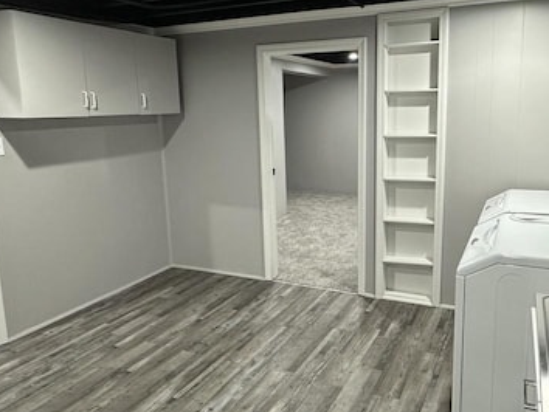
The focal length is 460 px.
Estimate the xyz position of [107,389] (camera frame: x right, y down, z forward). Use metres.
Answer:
(-0.93, 1.05, 2.83)

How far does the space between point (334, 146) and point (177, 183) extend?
4398 mm

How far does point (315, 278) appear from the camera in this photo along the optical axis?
4381 mm

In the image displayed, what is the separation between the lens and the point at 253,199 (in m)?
4.27

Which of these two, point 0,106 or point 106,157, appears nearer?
point 0,106

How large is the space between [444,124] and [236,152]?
1869mm

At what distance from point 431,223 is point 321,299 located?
110 cm

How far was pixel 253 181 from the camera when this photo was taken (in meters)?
4.24

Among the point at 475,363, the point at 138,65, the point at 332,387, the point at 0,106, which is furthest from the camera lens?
the point at 138,65

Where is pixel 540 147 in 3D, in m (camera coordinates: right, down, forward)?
(1.86, -0.41, 3.02)

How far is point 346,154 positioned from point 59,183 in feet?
18.1

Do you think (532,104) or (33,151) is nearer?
(532,104)

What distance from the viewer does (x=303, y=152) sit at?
8.82 metres

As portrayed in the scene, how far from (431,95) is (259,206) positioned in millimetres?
1787

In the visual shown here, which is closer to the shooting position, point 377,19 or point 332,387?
point 332,387

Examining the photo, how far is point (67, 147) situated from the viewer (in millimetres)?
3776

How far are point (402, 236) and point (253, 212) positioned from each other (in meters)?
1.37

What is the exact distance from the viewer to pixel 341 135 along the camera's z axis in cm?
827

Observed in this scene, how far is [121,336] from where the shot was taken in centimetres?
346

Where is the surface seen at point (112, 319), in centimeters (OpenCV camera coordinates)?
(-121, 86, 375)

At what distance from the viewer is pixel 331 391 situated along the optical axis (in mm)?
2632

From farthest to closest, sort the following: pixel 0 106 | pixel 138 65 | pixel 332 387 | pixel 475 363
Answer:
1. pixel 138 65
2. pixel 0 106
3. pixel 332 387
4. pixel 475 363

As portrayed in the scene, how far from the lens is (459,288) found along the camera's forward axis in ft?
6.38
